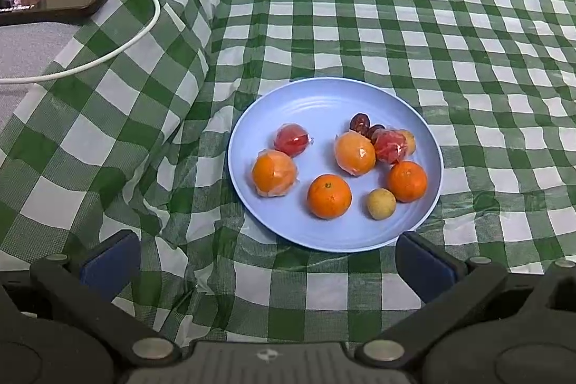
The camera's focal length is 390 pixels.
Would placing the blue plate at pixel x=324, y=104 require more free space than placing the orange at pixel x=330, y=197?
yes
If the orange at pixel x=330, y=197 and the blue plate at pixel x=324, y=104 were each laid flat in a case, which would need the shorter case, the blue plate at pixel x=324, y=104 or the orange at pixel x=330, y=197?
the orange
